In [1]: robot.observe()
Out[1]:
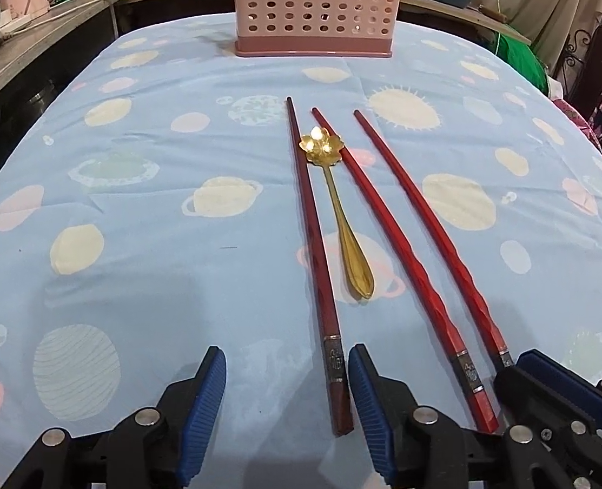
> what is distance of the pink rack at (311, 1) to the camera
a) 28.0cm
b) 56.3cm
a
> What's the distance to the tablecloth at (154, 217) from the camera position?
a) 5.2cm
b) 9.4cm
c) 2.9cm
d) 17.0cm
d
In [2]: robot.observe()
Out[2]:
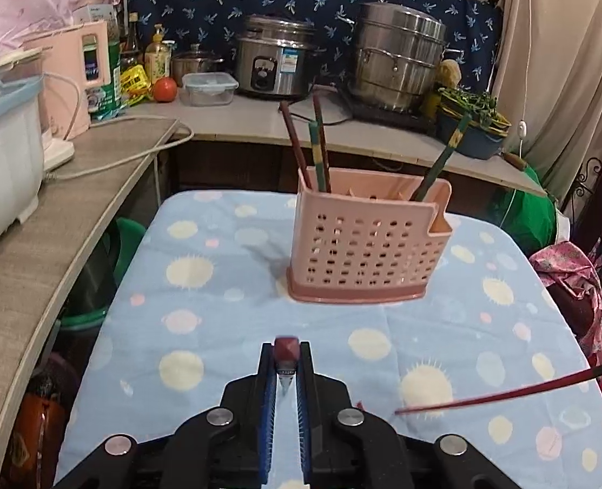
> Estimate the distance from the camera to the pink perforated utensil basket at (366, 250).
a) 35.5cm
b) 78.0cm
a
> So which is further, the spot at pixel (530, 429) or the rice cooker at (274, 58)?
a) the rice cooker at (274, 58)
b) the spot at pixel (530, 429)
a
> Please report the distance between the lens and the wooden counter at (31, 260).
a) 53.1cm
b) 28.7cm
b
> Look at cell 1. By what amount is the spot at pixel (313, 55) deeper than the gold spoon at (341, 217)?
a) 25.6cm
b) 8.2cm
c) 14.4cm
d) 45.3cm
c
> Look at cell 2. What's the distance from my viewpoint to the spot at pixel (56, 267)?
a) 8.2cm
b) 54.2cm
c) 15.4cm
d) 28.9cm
d
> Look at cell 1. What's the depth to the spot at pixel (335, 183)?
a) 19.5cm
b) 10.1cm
a
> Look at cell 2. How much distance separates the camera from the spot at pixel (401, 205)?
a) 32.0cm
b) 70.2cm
a
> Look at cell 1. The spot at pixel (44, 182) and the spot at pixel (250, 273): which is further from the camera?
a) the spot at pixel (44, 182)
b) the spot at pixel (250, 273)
a
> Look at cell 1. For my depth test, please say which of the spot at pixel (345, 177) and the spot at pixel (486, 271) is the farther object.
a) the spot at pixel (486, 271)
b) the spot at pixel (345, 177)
b
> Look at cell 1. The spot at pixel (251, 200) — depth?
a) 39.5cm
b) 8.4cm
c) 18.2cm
c
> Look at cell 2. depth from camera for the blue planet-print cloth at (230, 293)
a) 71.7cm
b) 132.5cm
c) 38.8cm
c
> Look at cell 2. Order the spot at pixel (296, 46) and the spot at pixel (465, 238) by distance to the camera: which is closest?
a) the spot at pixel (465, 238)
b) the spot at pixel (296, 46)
a
